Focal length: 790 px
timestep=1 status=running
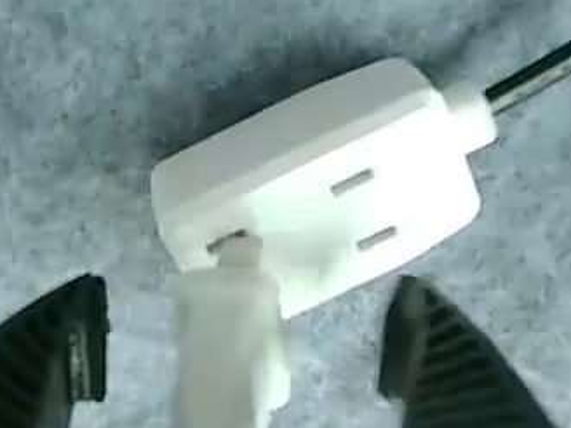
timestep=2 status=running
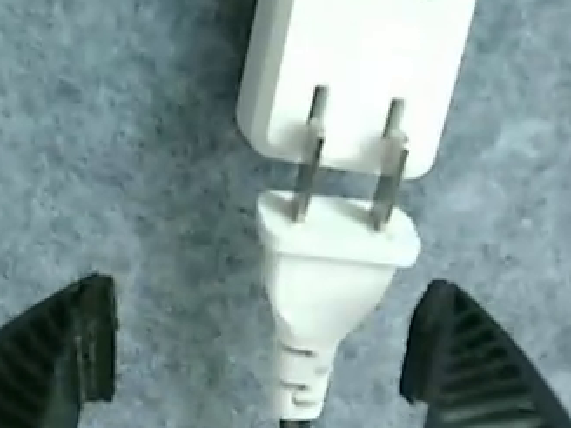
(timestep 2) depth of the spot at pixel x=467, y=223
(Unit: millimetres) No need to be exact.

161

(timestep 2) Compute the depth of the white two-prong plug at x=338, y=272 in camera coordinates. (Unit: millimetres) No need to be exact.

127

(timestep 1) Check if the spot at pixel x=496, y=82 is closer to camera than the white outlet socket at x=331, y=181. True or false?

false

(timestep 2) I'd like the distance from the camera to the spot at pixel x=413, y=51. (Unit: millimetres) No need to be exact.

122

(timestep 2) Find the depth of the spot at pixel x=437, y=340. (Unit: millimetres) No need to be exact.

111

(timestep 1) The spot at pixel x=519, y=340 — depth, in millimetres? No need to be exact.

205

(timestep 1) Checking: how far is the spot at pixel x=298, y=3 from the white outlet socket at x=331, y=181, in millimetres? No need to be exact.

37

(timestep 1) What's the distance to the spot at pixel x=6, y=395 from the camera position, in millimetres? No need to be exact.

98

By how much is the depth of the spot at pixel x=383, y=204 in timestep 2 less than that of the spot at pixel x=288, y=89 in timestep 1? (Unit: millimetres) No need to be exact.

30

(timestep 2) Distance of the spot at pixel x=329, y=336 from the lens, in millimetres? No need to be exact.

130

